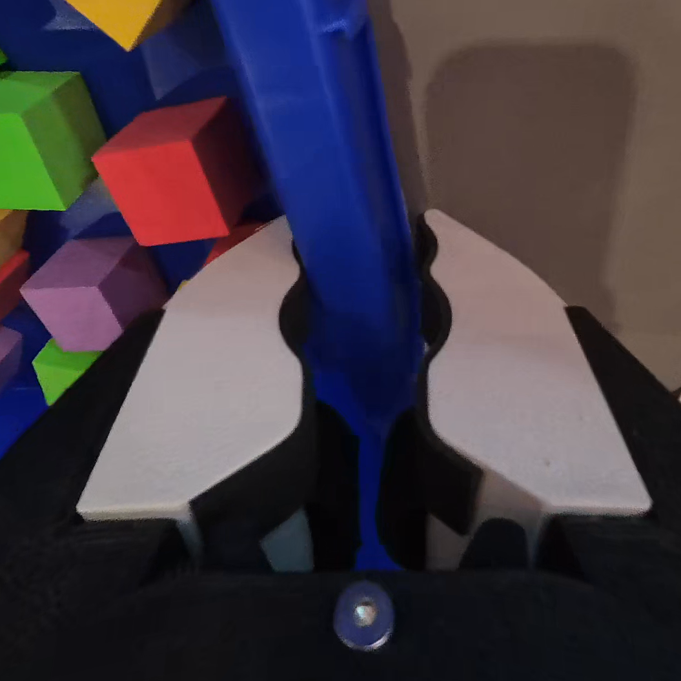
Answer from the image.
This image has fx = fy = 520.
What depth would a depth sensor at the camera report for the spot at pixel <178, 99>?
12.7 centimetres

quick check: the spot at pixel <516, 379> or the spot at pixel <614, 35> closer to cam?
The spot at pixel <516, 379>

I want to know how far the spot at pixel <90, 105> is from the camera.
12.9 centimetres

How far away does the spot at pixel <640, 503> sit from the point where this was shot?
6.5 centimetres

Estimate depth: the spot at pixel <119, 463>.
7.3 centimetres

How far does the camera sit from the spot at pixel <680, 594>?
5.8 centimetres

